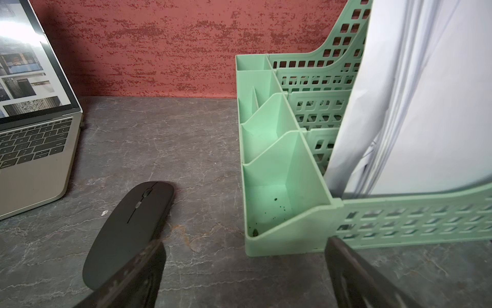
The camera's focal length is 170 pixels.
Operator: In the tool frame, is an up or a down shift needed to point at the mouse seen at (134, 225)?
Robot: down
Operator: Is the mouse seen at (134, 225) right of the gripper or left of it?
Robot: left
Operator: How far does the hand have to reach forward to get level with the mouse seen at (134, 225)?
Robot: 7 cm
